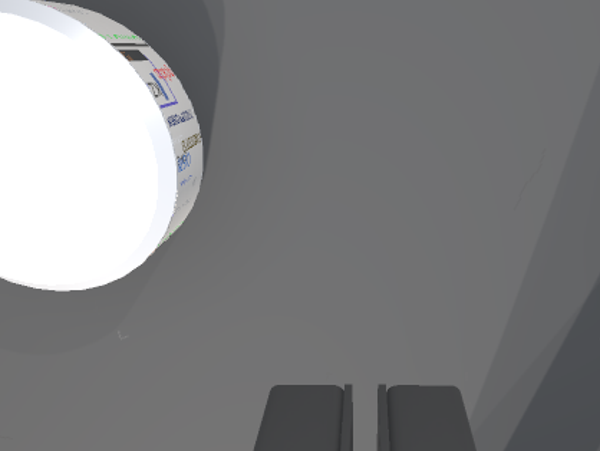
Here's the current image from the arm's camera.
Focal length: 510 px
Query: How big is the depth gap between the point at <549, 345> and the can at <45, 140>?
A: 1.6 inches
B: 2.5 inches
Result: A: 1.6 inches
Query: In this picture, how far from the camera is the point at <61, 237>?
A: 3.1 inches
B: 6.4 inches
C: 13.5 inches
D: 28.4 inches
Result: B: 6.4 inches
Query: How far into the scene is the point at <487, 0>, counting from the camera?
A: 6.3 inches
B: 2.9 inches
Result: A: 6.3 inches
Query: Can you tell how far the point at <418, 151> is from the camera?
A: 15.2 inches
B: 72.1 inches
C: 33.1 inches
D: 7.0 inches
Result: D: 7.0 inches
